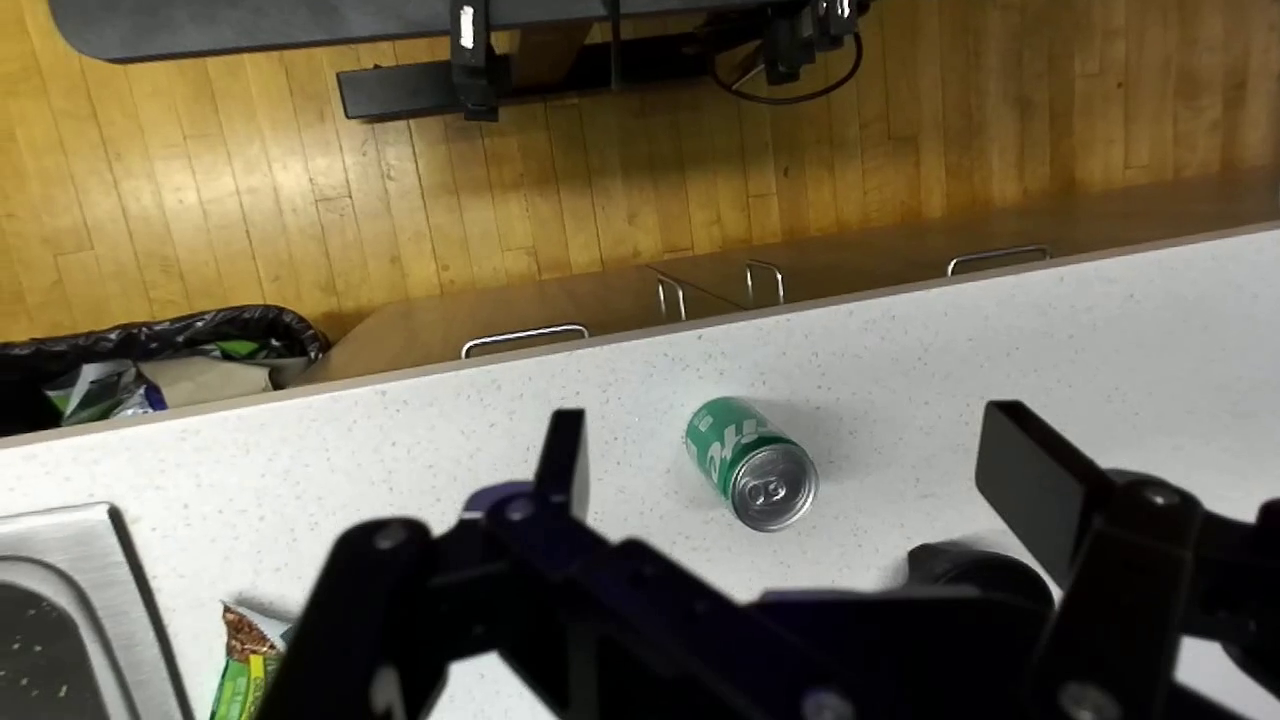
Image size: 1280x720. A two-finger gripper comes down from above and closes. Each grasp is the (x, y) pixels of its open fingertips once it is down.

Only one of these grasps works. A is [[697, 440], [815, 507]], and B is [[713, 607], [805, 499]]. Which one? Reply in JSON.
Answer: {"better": "A", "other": "slips"}

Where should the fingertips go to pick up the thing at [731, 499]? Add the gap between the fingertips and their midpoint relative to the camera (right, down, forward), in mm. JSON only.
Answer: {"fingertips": [[713, 517], [802, 426]], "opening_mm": 76, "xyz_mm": [68, 67, 442]}

